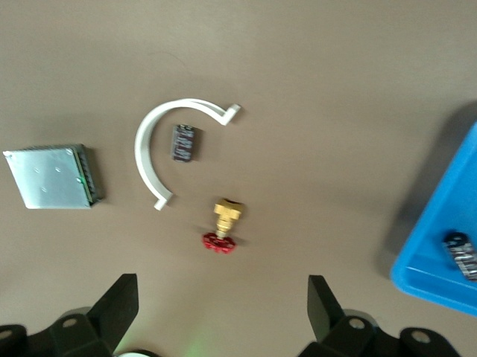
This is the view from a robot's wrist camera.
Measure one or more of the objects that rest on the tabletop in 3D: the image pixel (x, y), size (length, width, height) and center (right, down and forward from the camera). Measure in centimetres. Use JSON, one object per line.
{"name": "white curved plastic part", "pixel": [142, 140], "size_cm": [19.2, 9.3, 2.6], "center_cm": [-9.0, -5.4, 40.5]}
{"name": "brass valve", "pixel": [229, 211], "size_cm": [5.2, 3.7, 2.8], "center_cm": [-1.2, 5.7, 42.7]}
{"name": "silver metal box", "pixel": [60, 176], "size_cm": [12.7, 9.9, 3.8], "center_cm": [-29.2, -0.7, 46.7]}

